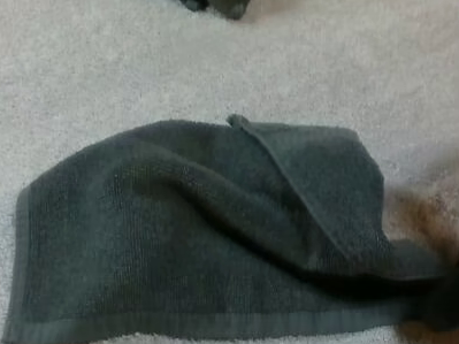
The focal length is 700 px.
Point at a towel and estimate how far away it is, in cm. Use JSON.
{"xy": [183, 229], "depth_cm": 44.0}
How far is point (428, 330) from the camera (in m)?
0.447
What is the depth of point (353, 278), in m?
0.433
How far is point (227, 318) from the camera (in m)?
0.425
